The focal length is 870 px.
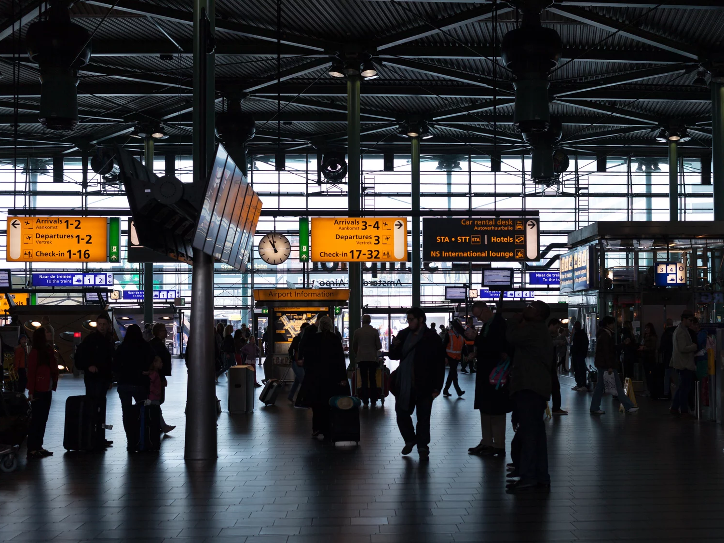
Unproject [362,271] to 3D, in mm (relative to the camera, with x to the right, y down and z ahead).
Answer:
(44, 11, 39347)

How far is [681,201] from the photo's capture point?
39.9 meters

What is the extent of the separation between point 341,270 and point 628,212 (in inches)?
523

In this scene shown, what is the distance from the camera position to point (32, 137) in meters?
34.4

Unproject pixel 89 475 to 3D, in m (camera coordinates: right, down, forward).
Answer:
(-2.64, 1.98, 8.50)

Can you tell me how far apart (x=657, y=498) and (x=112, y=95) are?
78.1ft

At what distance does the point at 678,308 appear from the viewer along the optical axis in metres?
20.2

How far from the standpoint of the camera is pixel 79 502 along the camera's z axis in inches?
281

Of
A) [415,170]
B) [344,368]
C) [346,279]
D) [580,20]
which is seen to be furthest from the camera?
[346,279]

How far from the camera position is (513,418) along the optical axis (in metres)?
8.75

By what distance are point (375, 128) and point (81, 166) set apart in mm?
14231

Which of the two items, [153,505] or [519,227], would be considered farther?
[519,227]

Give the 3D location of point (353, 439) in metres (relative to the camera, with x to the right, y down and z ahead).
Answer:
(-0.10, 2.01, 10.43)

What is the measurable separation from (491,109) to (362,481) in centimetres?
2413

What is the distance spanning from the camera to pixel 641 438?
427 inches

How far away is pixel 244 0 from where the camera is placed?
19.7 m

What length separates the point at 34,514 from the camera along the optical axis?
21.9 ft

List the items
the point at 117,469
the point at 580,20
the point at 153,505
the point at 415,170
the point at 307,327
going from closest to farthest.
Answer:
the point at 153,505
the point at 117,469
the point at 307,327
the point at 580,20
the point at 415,170

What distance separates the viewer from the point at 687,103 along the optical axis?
29468mm

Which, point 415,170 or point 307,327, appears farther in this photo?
point 415,170

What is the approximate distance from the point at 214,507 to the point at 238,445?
12.2 ft

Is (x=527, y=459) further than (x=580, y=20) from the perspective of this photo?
No

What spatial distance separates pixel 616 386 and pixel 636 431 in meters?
2.31
